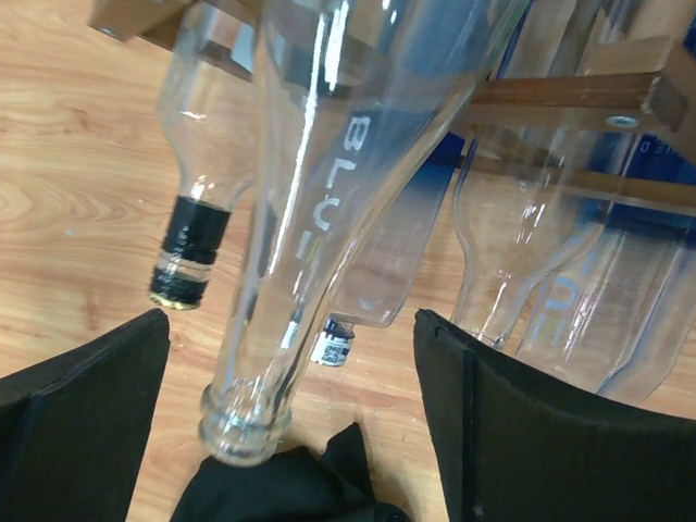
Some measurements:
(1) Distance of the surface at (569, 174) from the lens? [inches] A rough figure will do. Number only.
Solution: 8
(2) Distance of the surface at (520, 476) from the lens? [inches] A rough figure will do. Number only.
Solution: 3
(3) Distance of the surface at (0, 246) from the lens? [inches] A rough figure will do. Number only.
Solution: 17
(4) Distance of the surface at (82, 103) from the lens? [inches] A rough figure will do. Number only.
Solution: 16
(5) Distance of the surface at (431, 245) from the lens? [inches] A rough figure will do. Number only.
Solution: 14
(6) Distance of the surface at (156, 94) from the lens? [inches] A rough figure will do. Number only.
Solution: 16
